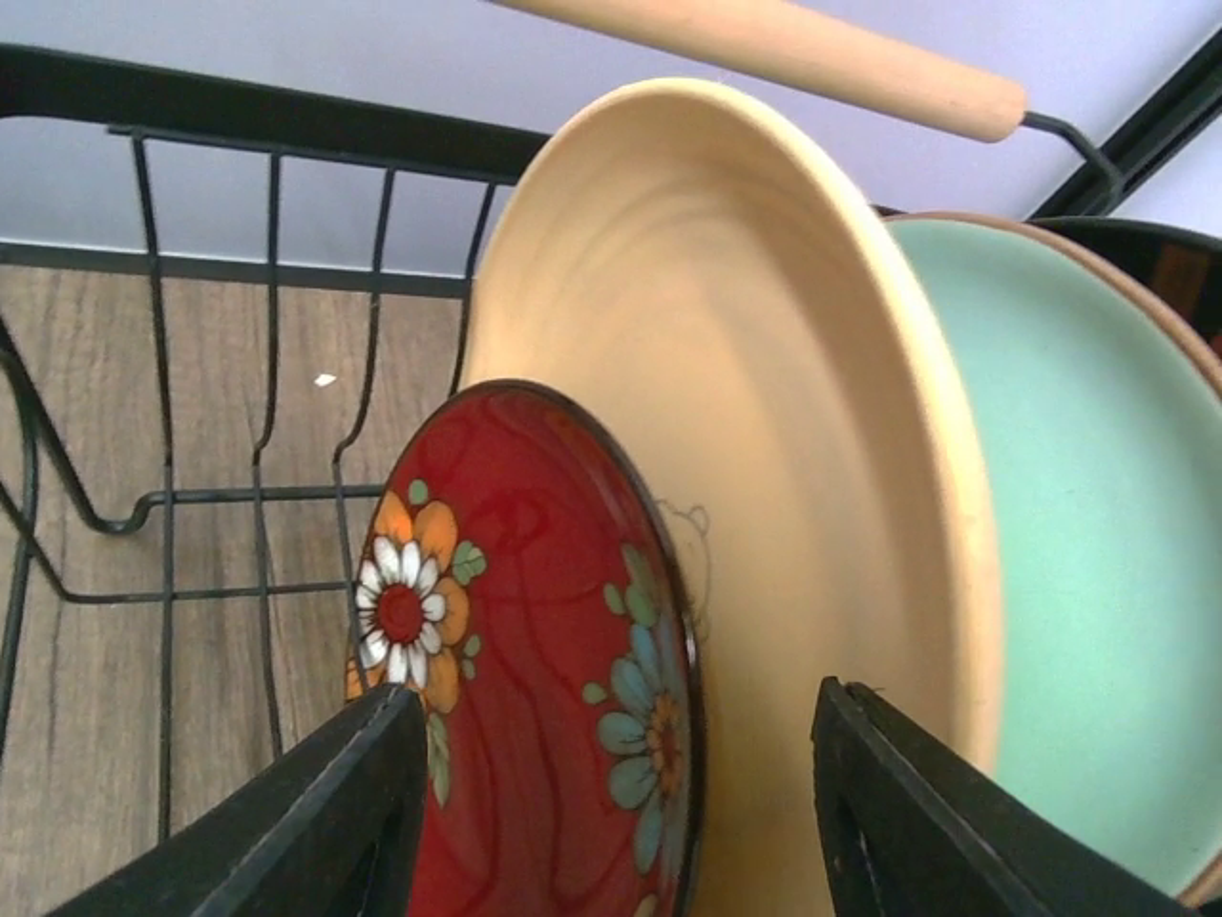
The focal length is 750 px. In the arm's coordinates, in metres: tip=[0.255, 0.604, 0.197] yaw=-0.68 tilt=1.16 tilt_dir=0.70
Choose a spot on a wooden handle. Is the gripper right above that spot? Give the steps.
Wooden handle: at (783, 42)
Where the gripper would land: (388, 915)
Offset right in the image ≈ 0.030 m
Offset up in the image ≈ 0.163 m
Image right, in the arm's axes = (cos(yaw), sin(yaw)) = (cos(-0.68), sin(-0.68)) = (0.778, -0.629)
Image up, in the arm's axes = (-sin(yaw), cos(yaw)) = (0.629, 0.778)
Move = offset right × image right + offset up × image up = 0.030 × (0.778, -0.629) + 0.163 × (0.629, 0.778) = (0.126, 0.108) m
New position = tip + move = (0.255, 0.604) + (0.126, 0.108) = (0.381, 0.712) m
Distance to move = √(0.126² + 0.108²) = 0.166 m
Lined up (within 0.02 m)? 0.166 ≥ 0.02, so no
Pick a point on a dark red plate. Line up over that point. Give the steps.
Dark red plate: at (520, 593)
Where the gripper would land: (388, 915)
Offset right in the image ≈ 0.004 m
Offset up in the image ≈ 0.057 m
Image right, in the arm's axes = (cos(yaw), sin(yaw)) = (cos(-0.68), sin(-0.68)) = (0.778, -0.629)
Image up, in the arm's axes = (-sin(yaw), cos(yaw)) = (0.629, 0.778)
Move = offset right × image right + offset up × image up = 0.004 × (0.778, -0.629) + 0.057 × (0.629, 0.778) = (0.039, 0.042) m
New position = tip + move = (0.255, 0.604) + (0.039, 0.042) = (0.294, 0.646) m
Distance to move = √(0.039² + 0.042²) = 0.057 m
Lined up before the move (within 0.02 m)? 0.057 ≥ 0.02, so no
